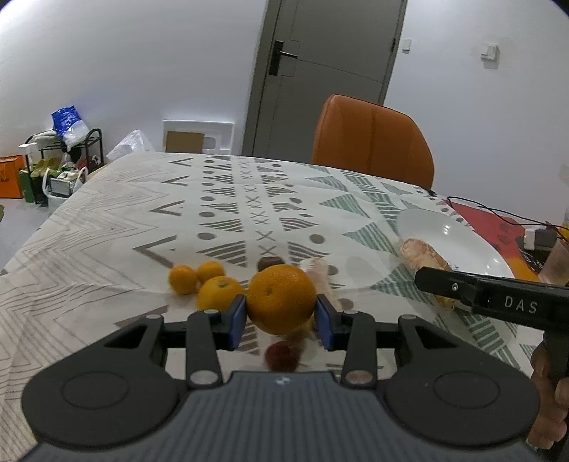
depth of pixel (x=411, y=97) ... 50 in
camera range to pixel (x=67, y=133) ... 45 in
viewer distance to pixel (x=95, y=109) ... 50 in
